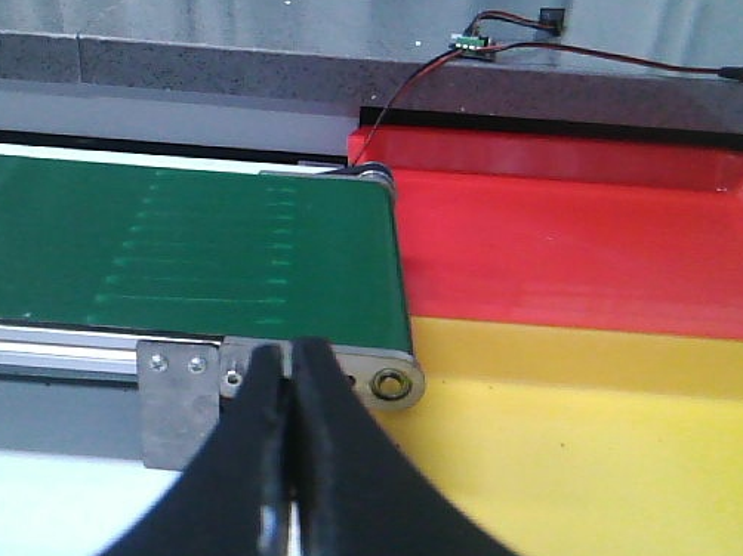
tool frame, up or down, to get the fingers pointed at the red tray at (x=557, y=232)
To aim directly at the red tray at (x=557, y=232), the end effector must shift, in its own frame, down.
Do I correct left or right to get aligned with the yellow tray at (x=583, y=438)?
From what I can see, right.
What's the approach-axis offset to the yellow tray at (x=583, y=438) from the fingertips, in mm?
Still 184 millimetres.
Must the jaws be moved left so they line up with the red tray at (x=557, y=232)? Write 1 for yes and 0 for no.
0
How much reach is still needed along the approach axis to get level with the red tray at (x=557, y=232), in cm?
Estimated 37.4 centimetres.
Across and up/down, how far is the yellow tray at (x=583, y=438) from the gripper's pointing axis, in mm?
Move the gripper 135 millimetres to the right and 153 millimetres down.
